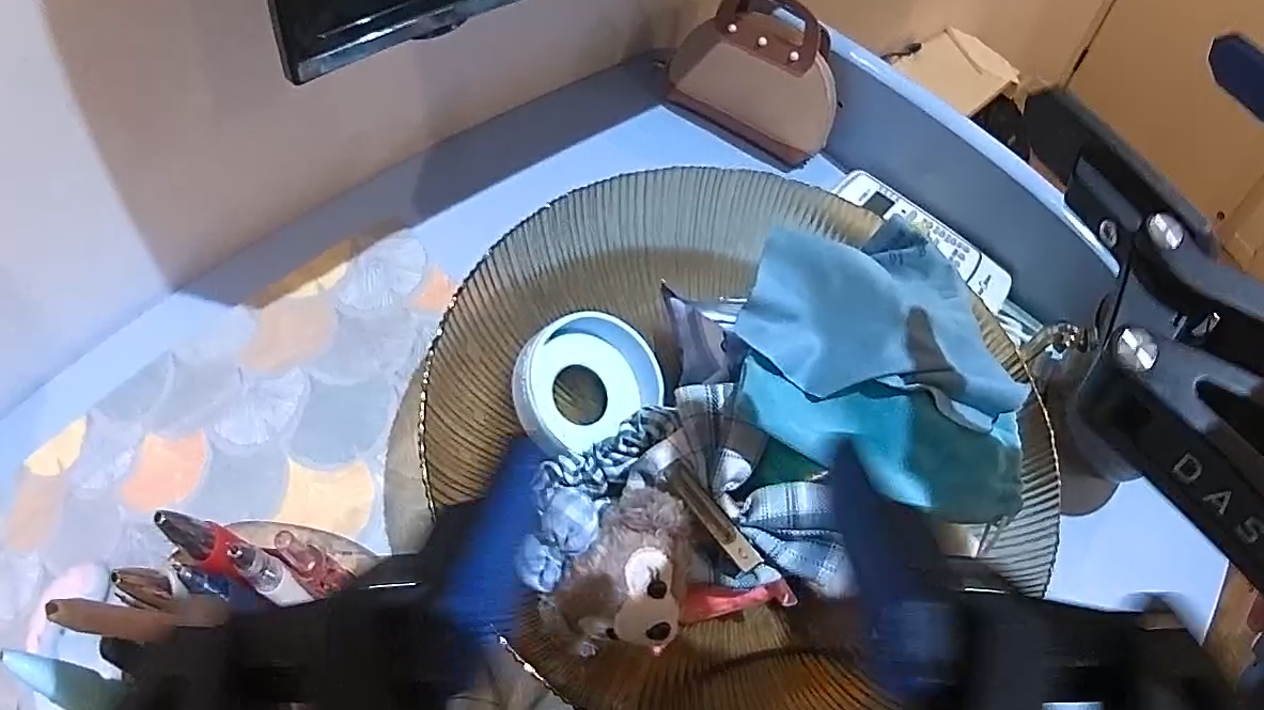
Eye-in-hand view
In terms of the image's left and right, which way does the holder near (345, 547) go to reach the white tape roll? right
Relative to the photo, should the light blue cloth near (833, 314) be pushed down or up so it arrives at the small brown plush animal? down
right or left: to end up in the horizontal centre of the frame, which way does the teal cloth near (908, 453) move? left
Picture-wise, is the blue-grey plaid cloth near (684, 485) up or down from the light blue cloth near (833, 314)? down
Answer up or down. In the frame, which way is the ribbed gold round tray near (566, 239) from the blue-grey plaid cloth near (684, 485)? up
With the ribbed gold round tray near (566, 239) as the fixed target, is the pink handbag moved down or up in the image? down
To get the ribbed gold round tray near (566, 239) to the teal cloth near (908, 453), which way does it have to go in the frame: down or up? down
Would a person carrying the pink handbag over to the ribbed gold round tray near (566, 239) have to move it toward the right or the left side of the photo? left
